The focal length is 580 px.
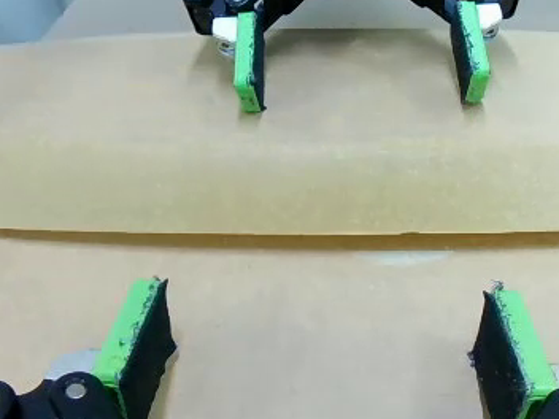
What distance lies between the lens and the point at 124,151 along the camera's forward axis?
22.5 centimetres

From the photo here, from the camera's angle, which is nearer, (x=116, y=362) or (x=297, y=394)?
(x=116, y=362)

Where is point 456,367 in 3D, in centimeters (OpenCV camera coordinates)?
(4.6, 4.2, 14.4)

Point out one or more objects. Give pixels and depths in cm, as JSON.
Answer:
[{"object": "box", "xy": [297, 151], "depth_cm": 21.7}]

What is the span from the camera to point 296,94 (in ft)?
0.800

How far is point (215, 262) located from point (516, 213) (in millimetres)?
101

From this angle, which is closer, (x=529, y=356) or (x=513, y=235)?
(x=529, y=356)

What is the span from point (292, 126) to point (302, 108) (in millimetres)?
12

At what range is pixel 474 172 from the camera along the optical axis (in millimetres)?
200

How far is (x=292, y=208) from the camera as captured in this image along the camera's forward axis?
0.640 ft

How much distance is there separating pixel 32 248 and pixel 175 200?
53mm

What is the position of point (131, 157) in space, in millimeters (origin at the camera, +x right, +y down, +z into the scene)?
(-58, -20, 221)

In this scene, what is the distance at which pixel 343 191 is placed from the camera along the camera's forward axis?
19.9 cm

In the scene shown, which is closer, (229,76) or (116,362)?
(116,362)

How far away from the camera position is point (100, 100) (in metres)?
0.252

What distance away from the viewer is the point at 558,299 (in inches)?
6.18

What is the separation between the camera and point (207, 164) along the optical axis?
215 millimetres

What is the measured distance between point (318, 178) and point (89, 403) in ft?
0.427
